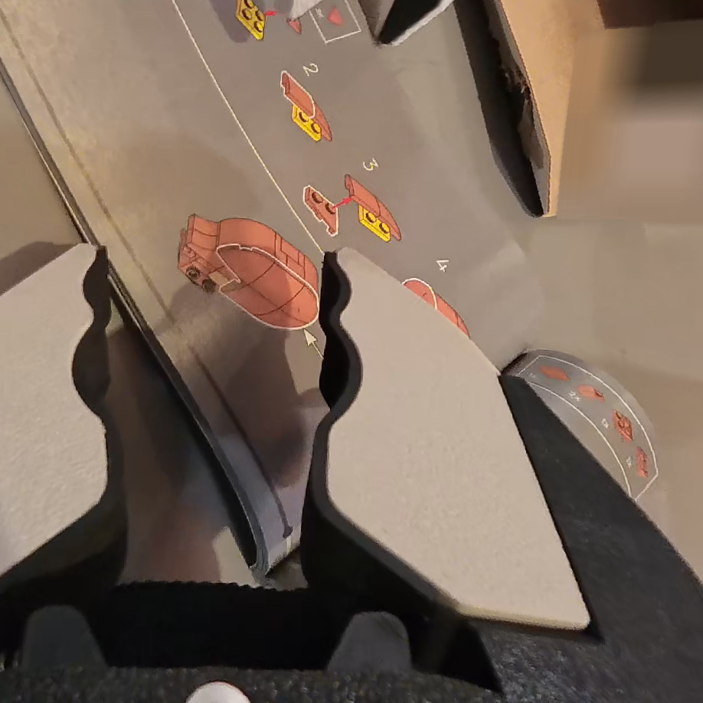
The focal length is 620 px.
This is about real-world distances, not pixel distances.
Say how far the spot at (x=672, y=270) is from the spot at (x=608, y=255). 4.7 cm
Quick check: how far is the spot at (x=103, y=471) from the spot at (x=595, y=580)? 5.6 cm
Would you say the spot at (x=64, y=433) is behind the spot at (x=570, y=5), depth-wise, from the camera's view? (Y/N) N
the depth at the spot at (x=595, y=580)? 7.6 cm
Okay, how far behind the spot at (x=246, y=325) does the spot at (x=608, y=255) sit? 12.2 cm
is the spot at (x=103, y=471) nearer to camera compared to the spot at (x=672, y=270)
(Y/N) Y
